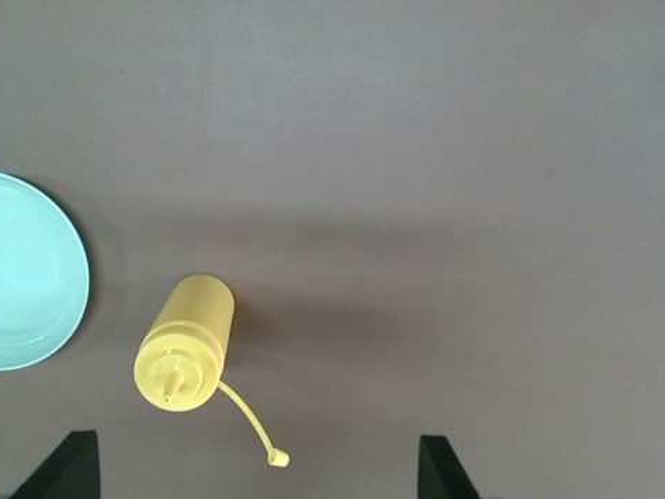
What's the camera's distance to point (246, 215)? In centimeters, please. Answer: Roughly 53.0 cm.
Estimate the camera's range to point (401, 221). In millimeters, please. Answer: Its depth is about 542 mm.
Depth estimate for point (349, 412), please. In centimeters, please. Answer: Maybe 58.2 cm.
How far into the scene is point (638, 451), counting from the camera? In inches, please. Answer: Roughly 24.3 in from the viewpoint.
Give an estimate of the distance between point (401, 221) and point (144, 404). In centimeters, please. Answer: Best guess: 33.0 cm.
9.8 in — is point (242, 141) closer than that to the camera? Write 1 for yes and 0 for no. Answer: 0
